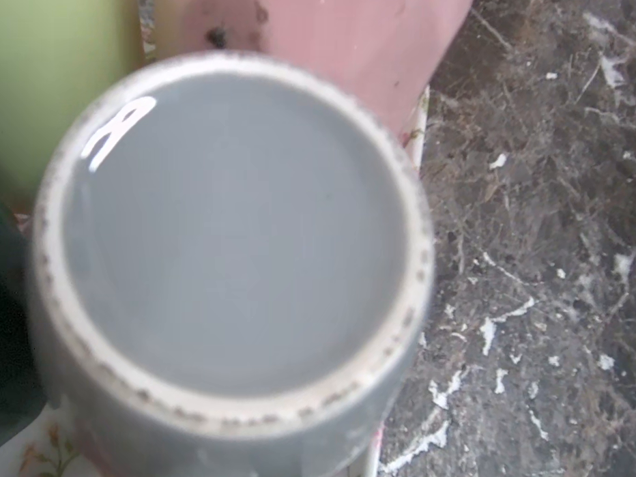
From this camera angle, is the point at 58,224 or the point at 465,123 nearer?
the point at 58,224

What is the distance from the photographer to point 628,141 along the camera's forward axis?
0.788ft

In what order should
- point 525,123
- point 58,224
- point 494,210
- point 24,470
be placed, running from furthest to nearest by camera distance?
point 525,123
point 494,210
point 24,470
point 58,224

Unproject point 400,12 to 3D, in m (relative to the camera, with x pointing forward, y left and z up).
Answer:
(0.089, -0.013, 0.037)

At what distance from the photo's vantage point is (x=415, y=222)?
70mm

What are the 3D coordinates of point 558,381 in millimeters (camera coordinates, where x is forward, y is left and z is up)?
(184, -83, -49)

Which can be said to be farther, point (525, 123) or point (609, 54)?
point (609, 54)

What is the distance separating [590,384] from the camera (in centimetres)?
18.7

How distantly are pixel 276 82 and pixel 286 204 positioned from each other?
18mm

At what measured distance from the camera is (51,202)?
0.055m

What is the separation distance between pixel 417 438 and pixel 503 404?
34 millimetres

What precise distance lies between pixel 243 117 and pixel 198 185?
0.040ft

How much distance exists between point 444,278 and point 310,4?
0.127 m

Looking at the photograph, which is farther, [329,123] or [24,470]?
[24,470]

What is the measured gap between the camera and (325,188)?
0.070m

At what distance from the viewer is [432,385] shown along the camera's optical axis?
0.560 feet

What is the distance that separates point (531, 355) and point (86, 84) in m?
0.175

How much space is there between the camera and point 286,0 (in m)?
0.084

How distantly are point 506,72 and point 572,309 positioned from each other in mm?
107

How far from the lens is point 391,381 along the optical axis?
0.064 m

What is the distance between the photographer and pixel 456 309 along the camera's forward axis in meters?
0.185

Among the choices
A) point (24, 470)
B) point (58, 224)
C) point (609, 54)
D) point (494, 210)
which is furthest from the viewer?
point (609, 54)

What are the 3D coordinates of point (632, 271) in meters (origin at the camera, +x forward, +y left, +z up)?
(0.211, -0.120, -0.013)
